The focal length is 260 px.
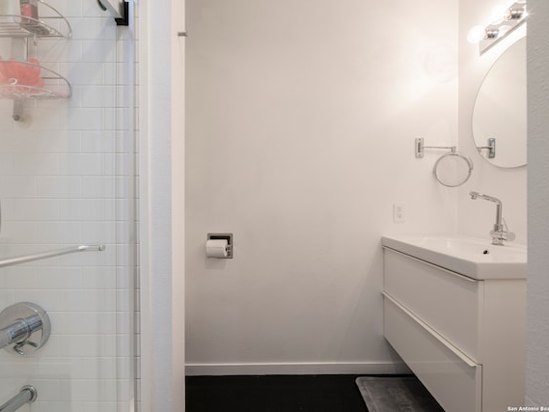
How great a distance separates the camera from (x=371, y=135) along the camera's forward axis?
1.61 metres

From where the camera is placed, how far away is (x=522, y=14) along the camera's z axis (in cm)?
117

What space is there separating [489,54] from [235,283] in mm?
1913

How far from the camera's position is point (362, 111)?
1610mm

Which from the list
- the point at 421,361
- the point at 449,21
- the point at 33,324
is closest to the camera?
the point at 33,324

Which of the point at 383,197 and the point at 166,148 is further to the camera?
the point at 383,197

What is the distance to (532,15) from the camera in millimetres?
456

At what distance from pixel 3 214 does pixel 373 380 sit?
1847 millimetres

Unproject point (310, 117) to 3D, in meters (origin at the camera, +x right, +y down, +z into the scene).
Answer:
(0.22, -0.54, 1.61)

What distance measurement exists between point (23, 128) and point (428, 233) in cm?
194

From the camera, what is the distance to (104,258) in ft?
3.10

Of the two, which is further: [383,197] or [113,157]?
[383,197]

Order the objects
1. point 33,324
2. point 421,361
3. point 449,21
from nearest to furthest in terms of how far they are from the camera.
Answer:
point 33,324
point 421,361
point 449,21

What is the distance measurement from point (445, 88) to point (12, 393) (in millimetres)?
2368

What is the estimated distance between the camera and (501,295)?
86cm

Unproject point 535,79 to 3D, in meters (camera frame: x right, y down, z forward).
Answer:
(0.46, -0.22, 0.45)

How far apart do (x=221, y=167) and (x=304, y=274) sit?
83cm

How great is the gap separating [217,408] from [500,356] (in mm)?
1290

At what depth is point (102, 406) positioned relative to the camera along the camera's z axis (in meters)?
0.94

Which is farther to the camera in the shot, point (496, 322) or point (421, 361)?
point (421, 361)

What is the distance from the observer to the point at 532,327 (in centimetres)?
46

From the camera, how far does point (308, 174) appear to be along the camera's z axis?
1.62m

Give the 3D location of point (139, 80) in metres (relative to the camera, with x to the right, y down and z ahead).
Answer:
(-0.46, -0.43, 0.91)
